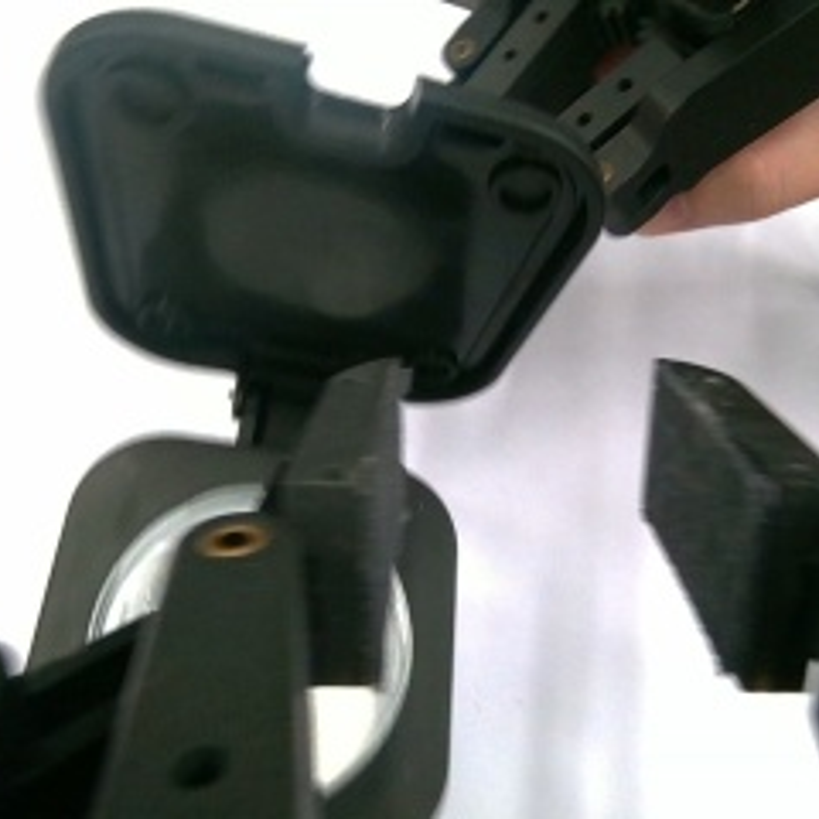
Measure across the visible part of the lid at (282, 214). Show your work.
Actual size: about 7.2 cm
Endpoints: (61, 157), (556, 286)
Apparent size = sqrt((556 - 61)^2 + (286 - 157)^2) = 512 px
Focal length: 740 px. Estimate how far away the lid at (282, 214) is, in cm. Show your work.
Depth = focal length * actual size / apparent size = 740 * 7.2 / 512 = 10.4 cm
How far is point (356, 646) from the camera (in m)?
0.081
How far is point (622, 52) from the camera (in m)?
0.170
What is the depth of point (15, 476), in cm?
21.0
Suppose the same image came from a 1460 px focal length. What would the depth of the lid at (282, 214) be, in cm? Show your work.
Depth = focal length * actual size / apparent size = 1460 * 7.2 / 512 = 20.5 cm
